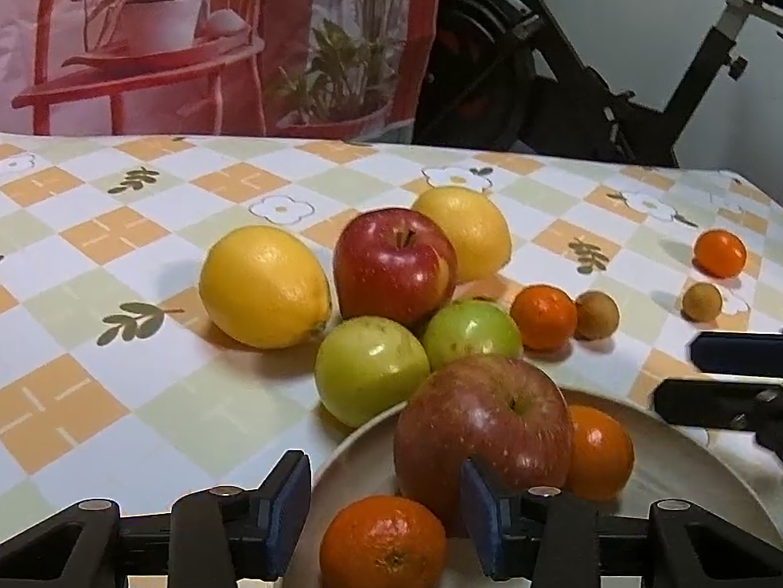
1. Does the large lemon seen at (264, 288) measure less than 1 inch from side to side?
No
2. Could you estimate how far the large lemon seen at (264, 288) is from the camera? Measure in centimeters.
25.6 centimeters
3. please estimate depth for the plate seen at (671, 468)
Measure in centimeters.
23.2 centimeters
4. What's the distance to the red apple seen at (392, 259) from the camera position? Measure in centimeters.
26.5 centimeters
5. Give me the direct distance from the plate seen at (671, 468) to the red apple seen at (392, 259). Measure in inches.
6.1 inches
